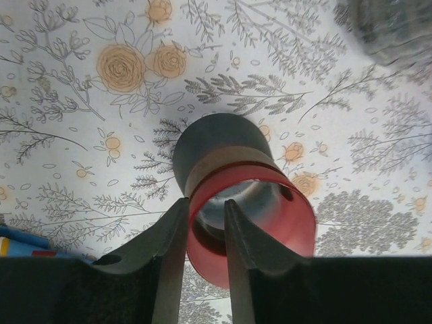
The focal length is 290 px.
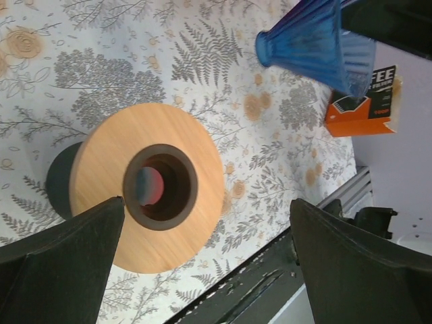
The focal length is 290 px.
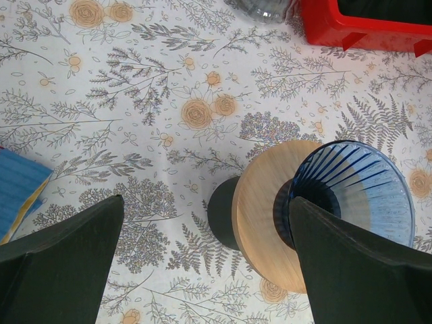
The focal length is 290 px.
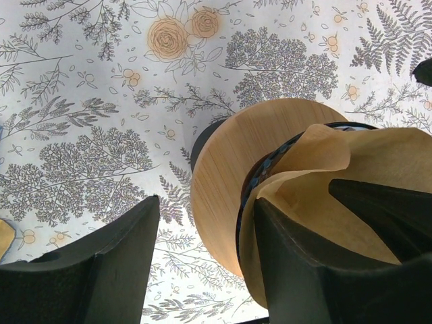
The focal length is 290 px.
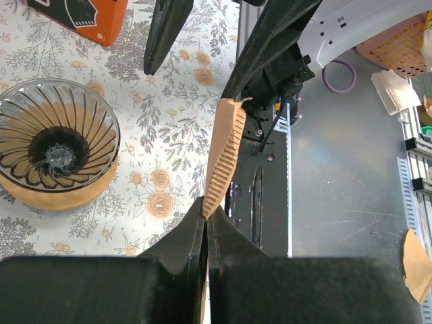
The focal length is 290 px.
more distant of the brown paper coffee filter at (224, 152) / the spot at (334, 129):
the spot at (334, 129)
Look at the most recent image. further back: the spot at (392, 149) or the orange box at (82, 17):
the spot at (392, 149)
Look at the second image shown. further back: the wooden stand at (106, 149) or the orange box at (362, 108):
the orange box
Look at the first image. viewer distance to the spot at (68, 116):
248 millimeters
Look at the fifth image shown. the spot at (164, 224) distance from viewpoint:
435 millimeters
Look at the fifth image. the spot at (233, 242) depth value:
87 millimeters
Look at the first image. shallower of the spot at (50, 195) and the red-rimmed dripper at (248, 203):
the red-rimmed dripper at (248, 203)
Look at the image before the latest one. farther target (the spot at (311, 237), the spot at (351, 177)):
the spot at (351, 177)
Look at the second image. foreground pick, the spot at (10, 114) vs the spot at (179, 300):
the spot at (10, 114)
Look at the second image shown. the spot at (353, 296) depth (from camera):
84 millimeters
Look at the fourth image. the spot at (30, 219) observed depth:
289 millimeters
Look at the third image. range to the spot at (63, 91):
330 millimeters
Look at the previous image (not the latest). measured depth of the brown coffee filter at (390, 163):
127 millimeters
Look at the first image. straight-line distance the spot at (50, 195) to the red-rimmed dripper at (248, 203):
189 millimeters
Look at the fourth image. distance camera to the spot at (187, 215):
320 millimeters
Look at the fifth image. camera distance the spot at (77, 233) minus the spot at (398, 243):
-266 millimeters
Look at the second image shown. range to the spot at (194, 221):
222 millimeters
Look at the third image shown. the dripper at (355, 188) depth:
220 millimeters
